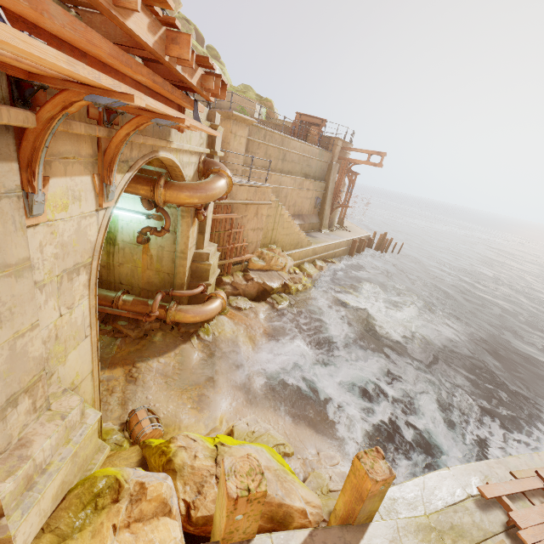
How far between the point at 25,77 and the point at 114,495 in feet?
14.0

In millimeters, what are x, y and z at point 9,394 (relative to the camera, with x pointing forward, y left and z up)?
(2494, 2405, -1126)

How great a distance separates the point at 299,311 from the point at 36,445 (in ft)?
34.6

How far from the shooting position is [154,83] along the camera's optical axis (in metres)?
3.26

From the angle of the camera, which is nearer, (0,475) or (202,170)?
(0,475)

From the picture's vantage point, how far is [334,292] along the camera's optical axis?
16203mm

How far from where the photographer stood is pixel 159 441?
504cm

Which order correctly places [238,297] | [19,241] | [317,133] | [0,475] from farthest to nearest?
[317,133] → [238,297] → [0,475] → [19,241]

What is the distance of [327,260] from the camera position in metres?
19.3

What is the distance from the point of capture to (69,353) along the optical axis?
11.6 feet

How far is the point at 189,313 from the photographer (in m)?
7.86

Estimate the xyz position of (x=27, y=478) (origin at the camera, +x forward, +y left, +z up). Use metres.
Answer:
(2.58, 2.32, -1.96)

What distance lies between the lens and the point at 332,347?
11.1 metres

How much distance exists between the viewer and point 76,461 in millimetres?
3191

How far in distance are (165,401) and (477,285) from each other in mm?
29870

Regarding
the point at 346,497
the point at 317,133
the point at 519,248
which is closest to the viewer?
the point at 346,497

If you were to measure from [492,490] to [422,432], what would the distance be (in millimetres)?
3543

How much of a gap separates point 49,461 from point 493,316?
959 inches

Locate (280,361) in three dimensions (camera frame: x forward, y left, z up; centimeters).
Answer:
(931, -31, -307)

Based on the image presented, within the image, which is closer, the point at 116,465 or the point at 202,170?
the point at 116,465

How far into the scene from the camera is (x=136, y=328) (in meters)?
7.73

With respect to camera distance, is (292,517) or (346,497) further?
(292,517)

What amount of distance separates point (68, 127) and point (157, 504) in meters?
4.30
